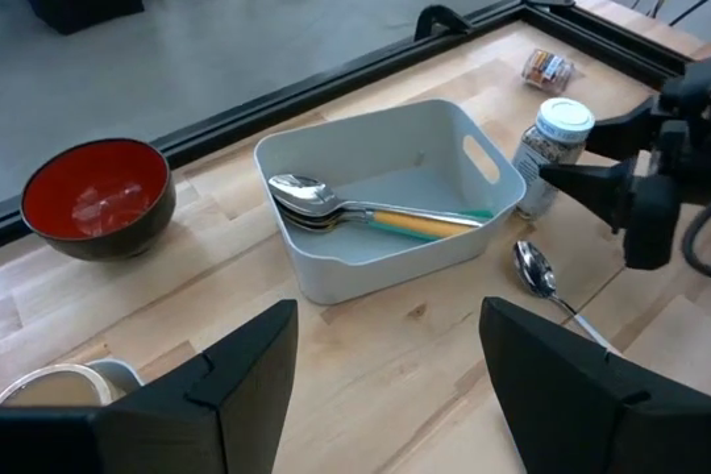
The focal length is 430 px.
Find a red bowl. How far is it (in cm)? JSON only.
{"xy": [98, 198], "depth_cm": 37.2}
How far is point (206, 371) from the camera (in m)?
0.068
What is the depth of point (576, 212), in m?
0.429
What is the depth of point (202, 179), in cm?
44.0
